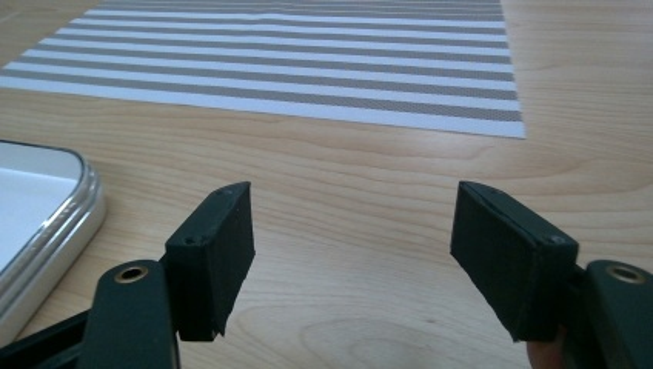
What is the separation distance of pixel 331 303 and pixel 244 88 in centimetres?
18.2

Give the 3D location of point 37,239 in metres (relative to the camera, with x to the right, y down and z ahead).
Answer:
(-0.130, 0.025, 0.149)

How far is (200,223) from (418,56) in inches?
9.67

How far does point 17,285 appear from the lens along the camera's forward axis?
0.471 feet

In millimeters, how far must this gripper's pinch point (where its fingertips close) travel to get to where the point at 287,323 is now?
69

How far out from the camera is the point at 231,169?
207 mm

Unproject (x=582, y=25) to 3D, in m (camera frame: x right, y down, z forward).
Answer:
(0.213, -0.132, 0.275)

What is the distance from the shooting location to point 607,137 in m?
0.197

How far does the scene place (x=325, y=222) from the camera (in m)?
0.177

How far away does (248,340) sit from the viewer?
0.142 meters

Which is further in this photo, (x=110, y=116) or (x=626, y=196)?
(x=110, y=116)

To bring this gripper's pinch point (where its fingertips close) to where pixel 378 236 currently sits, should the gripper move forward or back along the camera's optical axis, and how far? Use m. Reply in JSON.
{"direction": "forward", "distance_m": 0.056}

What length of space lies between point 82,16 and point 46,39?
0.053 meters

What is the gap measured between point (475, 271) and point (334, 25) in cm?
28.5

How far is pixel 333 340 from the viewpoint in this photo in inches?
5.48

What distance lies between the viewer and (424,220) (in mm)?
172

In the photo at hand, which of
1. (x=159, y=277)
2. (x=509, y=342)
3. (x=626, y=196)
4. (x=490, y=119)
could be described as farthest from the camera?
(x=490, y=119)

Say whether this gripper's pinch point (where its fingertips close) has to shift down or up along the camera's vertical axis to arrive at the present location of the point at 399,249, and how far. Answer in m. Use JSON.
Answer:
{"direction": "down", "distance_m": 0.025}

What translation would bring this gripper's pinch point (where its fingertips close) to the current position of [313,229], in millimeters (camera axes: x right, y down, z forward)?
(-15, 17, 62)

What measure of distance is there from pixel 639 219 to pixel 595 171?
32 millimetres

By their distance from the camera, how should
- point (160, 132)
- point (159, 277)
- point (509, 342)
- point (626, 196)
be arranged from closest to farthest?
point (159, 277)
point (509, 342)
point (626, 196)
point (160, 132)

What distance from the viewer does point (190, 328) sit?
2.75 inches

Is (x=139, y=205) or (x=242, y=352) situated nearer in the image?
(x=242, y=352)

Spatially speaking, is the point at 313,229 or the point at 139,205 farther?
the point at 139,205

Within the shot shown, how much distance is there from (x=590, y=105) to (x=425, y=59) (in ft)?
0.378

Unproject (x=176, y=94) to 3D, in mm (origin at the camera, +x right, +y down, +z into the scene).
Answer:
(-118, -71, 263)

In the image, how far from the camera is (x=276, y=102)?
0.245 m
